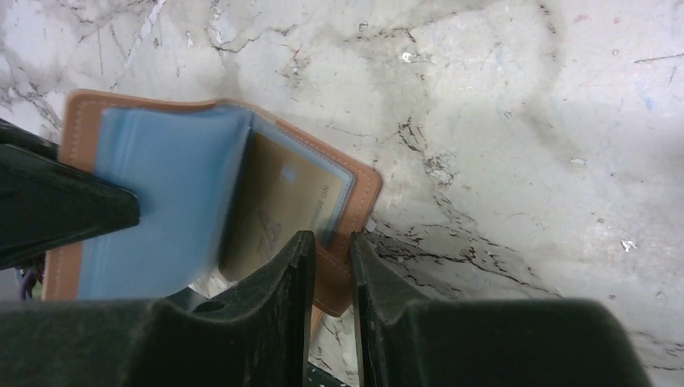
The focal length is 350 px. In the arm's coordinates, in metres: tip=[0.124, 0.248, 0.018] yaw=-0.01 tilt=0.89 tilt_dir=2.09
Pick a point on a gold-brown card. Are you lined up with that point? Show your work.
Gold-brown card: pixel (270, 214)
Going straight down, the gripper lands at: (339, 237)
Gap right in the picture ≈ -0.039 m
Gap up in the picture ≈ 0.007 m
Picture right, in the arm's axes = (cos(yaw), sin(yaw)) = (cos(-0.01), sin(-0.01)) = (1.000, -0.010)
Picture up, in the arm's axes = (-sin(yaw), cos(yaw)) = (0.010, 1.000)
Move = gap right · picture right + gap up · picture up = -0.039 · (1.000, -0.010) + 0.007 · (0.010, 1.000) = (-0.039, 0.007) m
Target = tip + move = (0.124, 0.248) + (-0.039, 0.007) = (0.085, 0.255) m
Distance to move = √((-0.039)² + 0.007²) = 0.040 m
Lined up (within 0.02 m)? 0.040 ≥ 0.02, so no
